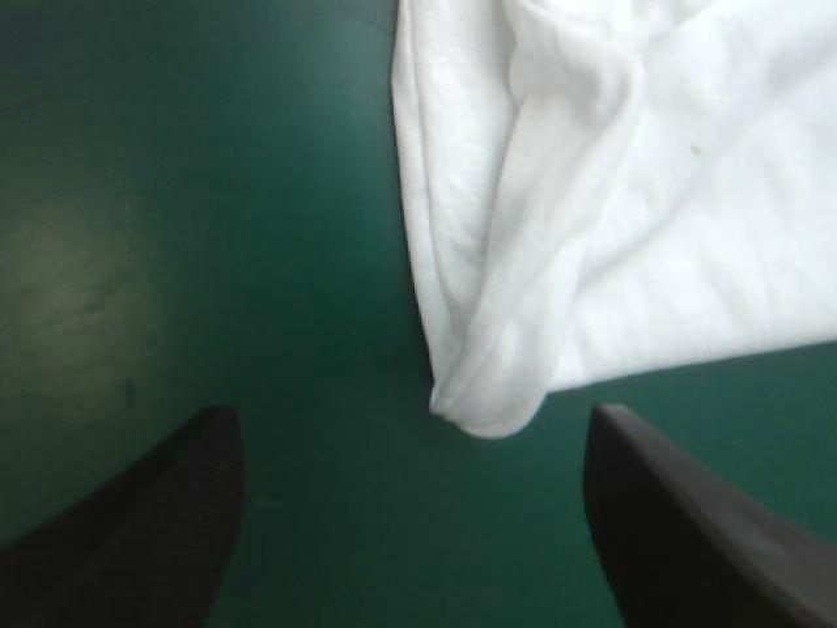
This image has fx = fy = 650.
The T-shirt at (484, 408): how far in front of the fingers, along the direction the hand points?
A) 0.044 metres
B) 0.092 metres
A
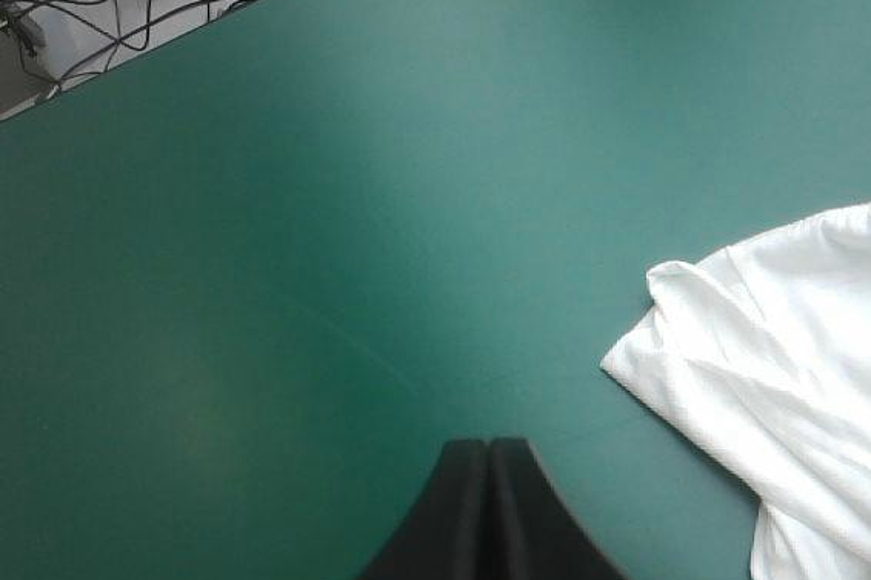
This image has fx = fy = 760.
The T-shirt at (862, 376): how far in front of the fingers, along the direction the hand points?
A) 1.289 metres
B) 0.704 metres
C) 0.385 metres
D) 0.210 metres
D
